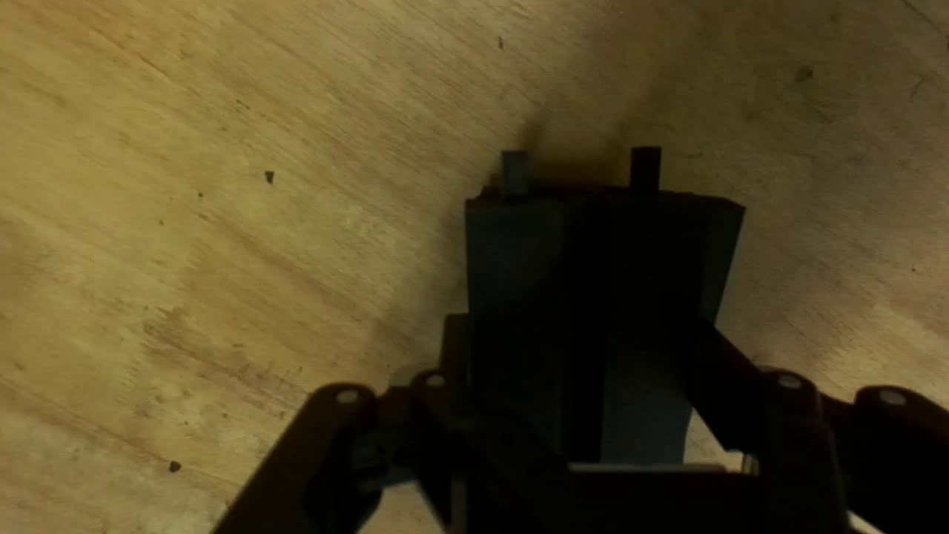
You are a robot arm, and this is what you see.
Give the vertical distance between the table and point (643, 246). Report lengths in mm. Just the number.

60

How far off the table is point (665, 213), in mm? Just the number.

60

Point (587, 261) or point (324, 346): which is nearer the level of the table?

point (324, 346)

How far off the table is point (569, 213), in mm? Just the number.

58

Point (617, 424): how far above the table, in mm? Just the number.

60

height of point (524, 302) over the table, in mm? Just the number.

61

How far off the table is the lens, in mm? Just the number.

196

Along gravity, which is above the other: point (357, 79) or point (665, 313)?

point (665, 313)

